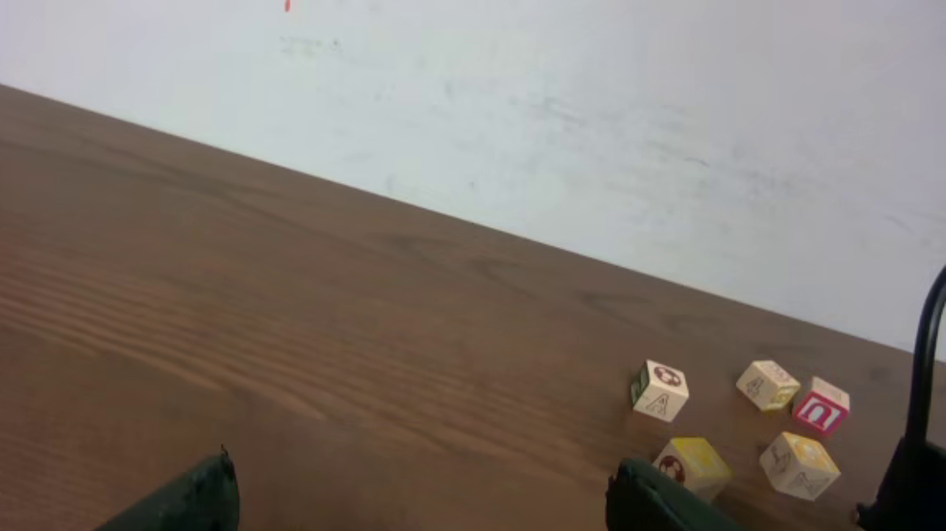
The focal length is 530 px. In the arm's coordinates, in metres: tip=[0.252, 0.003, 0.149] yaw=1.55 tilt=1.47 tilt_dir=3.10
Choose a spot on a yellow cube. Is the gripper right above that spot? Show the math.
Yellow cube: at (691, 467)
Spot straight below the gripper: below the image
Error right in the image ≈ 0.205 m
Error up in the image ≈ 0.156 m
Image right, in the arm's axes = (cos(yaw), sin(yaw)) = (cos(1.55), sin(1.55)) = (0.021, 1.000)
Image up, in the arm's axes = (-sin(yaw), cos(yaw)) = (-1.000, 0.021)
Move = error right × image right + error up × image up = 0.205 × (0.021, 1.000) + 0.156 × (-1.000, 0.021) = (-0.152, 0.208) m
Target = tip + move = (0.252, 0.003) + (-0.152, 0.208) = (0.100, 0.211) m
Length of the move = √((-0.152)² + 0.208²) = 0.258 m
Lined up (within 0.02 m)? 0.258 ≥ 0.02, so no
